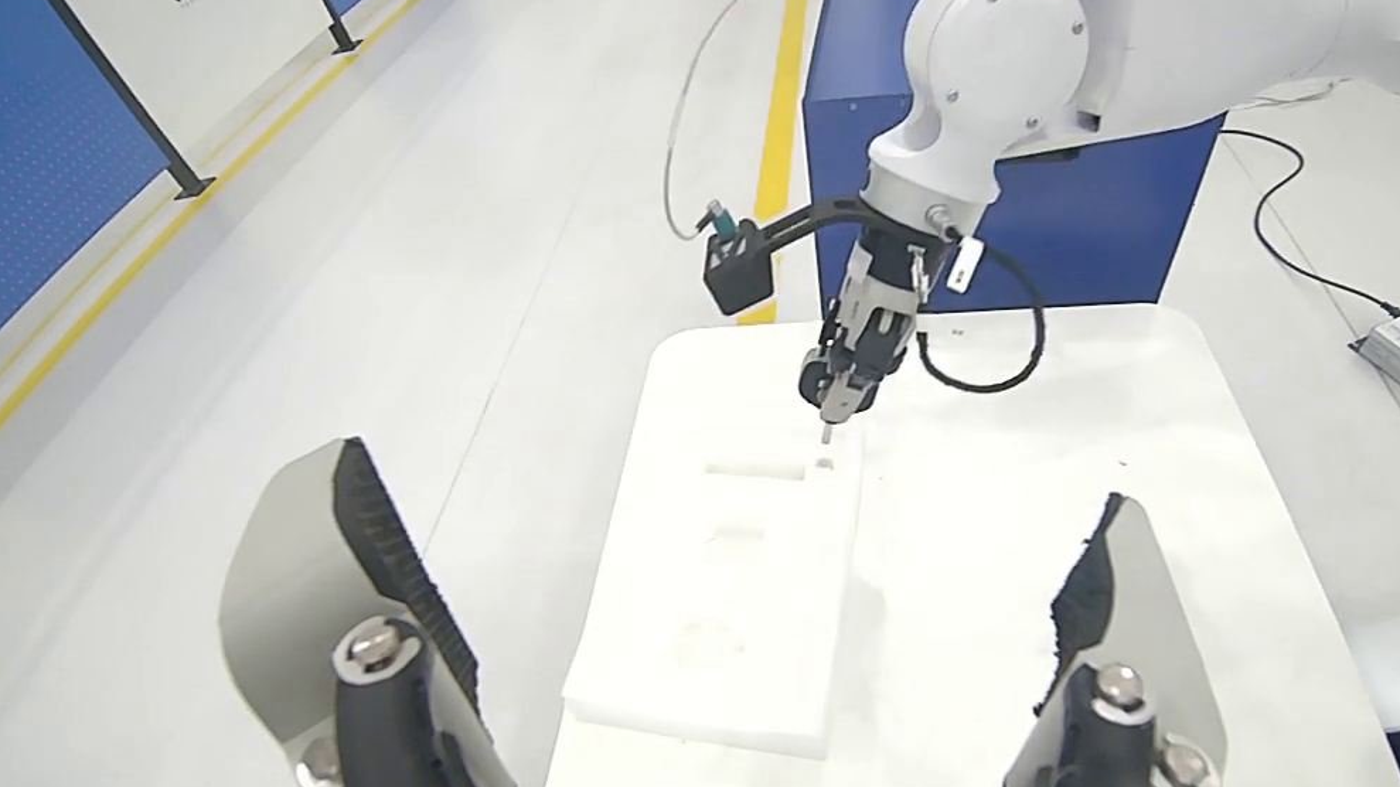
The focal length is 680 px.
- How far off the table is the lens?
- about 51.7 cm
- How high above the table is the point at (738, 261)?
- about 28.5 cm
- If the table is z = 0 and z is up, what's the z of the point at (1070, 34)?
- about 37.7 cm
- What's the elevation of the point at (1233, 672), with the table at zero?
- about 0.0 cm
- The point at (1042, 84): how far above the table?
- about 35.7 cm
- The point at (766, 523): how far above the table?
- about 3.1 cm
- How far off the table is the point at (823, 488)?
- about 2.9 cm
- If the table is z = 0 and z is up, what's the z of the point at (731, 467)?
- about 2.2 cm
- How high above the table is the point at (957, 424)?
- about 0.0 cm
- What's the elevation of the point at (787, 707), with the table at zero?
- about 4.1 cm
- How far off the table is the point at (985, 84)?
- about 36.1 cm
